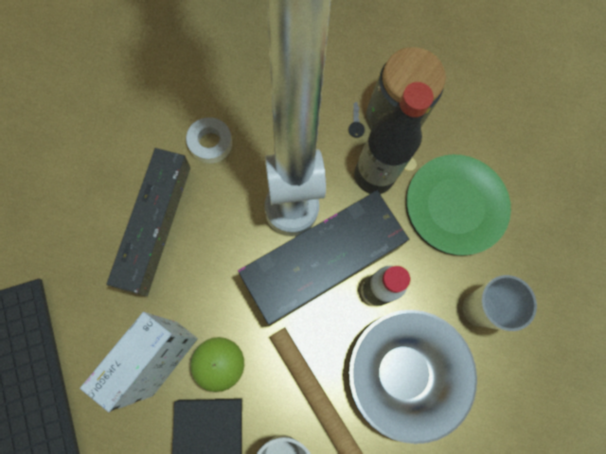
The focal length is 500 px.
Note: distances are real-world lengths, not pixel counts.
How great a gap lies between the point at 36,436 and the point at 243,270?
1.040ft

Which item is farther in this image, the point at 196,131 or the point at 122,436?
the point at 196,131

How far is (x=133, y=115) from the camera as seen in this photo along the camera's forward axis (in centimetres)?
72.3

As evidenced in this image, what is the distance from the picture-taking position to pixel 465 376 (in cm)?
62.4

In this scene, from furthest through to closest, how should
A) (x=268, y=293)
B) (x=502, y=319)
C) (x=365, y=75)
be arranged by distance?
(x=365, y=75), (x=502, y=319), (x=268, y=293)

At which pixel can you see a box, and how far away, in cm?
(323, 257), 61.7 cm

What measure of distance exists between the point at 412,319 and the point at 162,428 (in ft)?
1.12

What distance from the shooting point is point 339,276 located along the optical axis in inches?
24.09

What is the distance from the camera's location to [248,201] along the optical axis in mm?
700

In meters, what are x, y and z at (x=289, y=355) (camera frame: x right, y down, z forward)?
(-0.017, 0.161, 0.628)

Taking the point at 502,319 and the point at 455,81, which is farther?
the point at 455,81

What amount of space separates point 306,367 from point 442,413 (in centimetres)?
17.8

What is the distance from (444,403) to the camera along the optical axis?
0.63 meters

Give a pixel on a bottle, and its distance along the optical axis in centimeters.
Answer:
[385,286], 56.3 centimeters

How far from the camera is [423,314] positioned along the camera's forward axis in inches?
24.68

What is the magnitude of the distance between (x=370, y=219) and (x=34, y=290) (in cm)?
44.1

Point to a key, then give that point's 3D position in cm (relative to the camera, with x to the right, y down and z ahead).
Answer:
(356, 124), at (7.9, -15.1, 73.4)

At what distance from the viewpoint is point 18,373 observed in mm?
615

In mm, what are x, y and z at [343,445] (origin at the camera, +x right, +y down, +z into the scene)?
(49, 265, 606)

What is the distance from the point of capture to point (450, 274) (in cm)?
68.9
